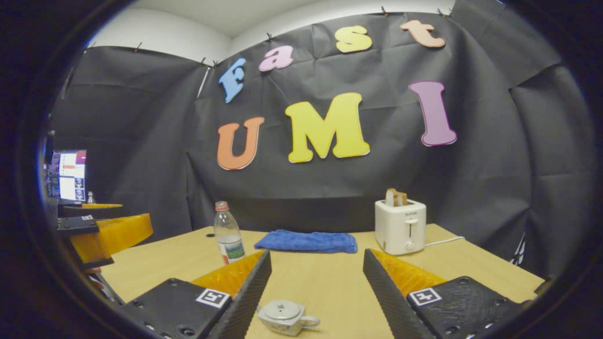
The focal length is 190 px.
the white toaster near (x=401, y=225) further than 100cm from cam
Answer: No
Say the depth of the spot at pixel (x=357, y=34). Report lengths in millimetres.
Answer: The depth is 759mm.
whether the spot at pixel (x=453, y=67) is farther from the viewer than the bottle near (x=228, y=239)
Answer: Yes
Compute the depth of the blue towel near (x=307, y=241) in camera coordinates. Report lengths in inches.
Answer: Depth: 24.7in.
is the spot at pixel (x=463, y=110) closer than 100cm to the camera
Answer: Yes
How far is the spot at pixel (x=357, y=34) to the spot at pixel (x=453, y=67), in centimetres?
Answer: approx 57.8cm
